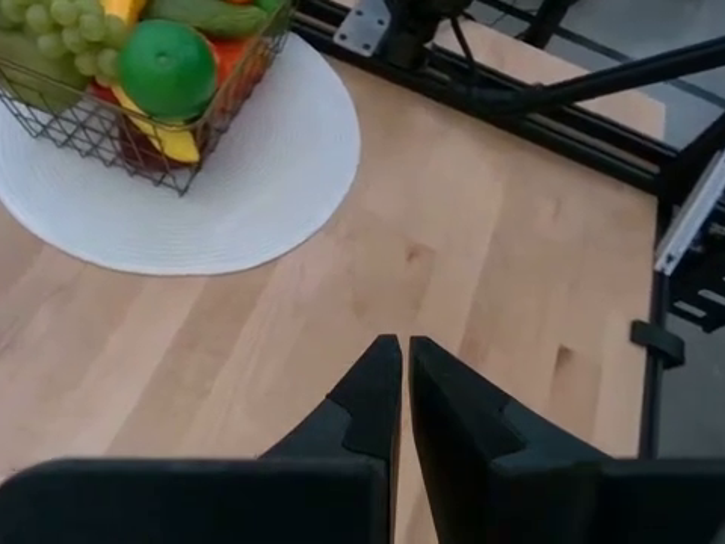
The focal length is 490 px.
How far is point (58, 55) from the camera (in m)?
0.36
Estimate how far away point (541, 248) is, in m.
0.53
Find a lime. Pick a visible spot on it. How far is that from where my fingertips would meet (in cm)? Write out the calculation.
Where the fingertips would meet: at (402, 362), depth ≈ 11.0 cm
Lime: at (166, 61), depth ≈ 32.8 cm
Ahead = object depth − fingertip depth = 32.8 − 11.0 = 21.8 cm
Right of the fingertips ≈ -13.9 cm
Down from the fingertips ≈ -16.5 cm
Total distance = √(ahead² + right² + down²) = √(21.8² + (-13.9)² + (-16.5)²) = 30.7 cm
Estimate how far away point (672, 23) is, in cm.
240.9
